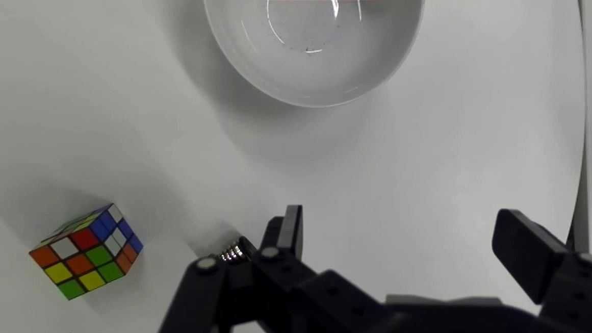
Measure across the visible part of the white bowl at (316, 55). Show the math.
Actual size ≈ 13.4 cm
Edge pixels: (223, 54), (407, 54)
Size in the image = 407 - 223 = 184 px
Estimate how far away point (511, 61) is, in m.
0.363
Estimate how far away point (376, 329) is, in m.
0.078
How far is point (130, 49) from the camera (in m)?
0.299
